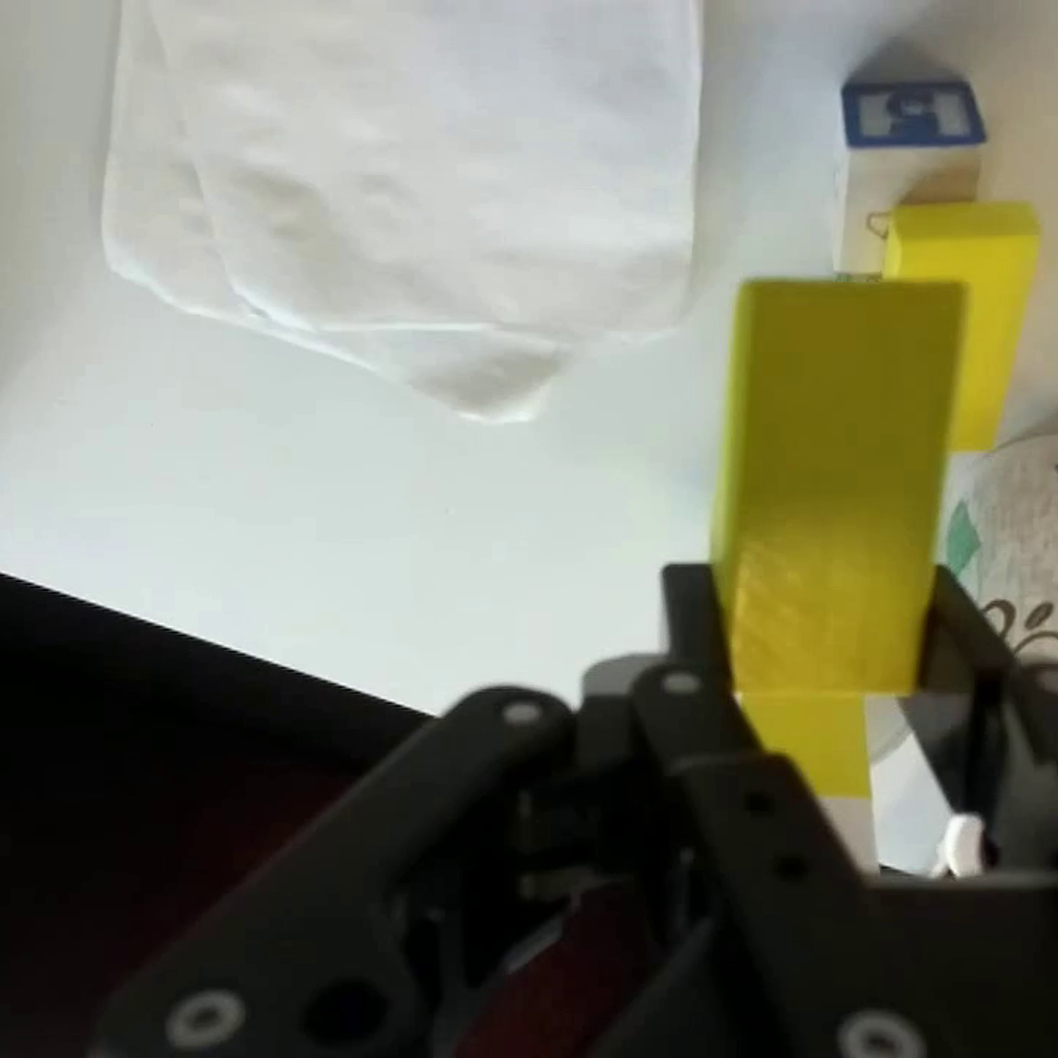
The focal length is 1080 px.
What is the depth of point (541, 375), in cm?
31.0
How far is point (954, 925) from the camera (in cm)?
9.1
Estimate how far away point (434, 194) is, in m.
0.271
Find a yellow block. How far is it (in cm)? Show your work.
Pixel: (842, 372)
Endpoints: (716, 520), (933, 545)
Span in the image = sqrt((933 - 716)^2 + (545 - 520)^2) = 218 px
Physical span ≈ 3.2 cm
Depth = focal length * physical span / span in the image = 1080 * 3.2 / 218 = 15.9 cm
